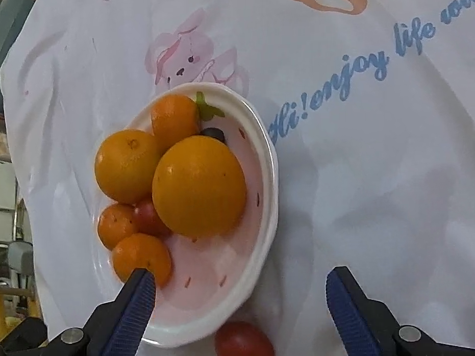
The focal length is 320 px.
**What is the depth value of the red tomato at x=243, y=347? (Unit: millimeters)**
165 millimeters

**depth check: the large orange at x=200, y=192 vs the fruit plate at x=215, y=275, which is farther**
the fruit plate

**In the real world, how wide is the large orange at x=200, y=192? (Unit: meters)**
0.056 meters

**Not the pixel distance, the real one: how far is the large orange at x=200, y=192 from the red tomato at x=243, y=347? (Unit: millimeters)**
92 millimeters

